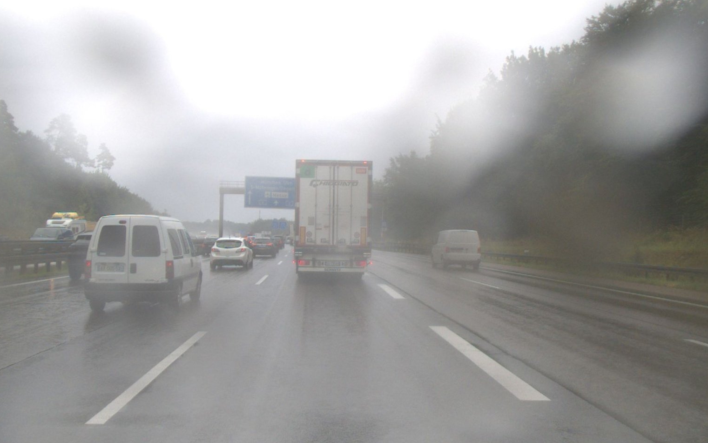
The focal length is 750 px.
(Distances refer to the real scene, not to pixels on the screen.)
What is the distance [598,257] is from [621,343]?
31.0 metres

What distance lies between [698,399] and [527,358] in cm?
262

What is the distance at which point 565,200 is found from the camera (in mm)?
67298

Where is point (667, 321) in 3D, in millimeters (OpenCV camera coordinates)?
(6021, 1838, 14538)

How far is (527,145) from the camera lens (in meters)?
71.3

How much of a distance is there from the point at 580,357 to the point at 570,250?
127ft

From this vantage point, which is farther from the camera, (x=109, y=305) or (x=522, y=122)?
(x=522, y=122)

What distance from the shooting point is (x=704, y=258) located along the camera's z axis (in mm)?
31409

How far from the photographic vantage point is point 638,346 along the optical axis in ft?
36.6

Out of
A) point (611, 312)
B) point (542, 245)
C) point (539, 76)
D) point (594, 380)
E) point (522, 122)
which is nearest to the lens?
point (594, 380)

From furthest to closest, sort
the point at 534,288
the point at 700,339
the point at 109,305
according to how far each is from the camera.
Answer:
the point at 534,288 → the point at 109,305 → the point at 700,339

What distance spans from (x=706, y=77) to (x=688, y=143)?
13.2ft

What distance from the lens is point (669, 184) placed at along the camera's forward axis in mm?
53710

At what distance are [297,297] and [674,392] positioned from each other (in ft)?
59.0

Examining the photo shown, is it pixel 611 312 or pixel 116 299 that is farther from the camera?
pixel 611 312

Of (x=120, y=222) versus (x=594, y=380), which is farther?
(x=120, y=222)

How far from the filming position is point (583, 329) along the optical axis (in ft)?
43.9

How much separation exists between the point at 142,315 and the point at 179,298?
770 millimetres

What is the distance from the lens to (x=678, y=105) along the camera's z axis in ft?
146

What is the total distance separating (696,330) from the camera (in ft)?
43.1

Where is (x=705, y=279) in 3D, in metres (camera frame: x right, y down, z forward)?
(13.73, 2.18, 29.60)

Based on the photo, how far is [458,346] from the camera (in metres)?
10.7

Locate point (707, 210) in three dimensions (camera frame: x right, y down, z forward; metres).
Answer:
(20.54, -0.61, 44.14)
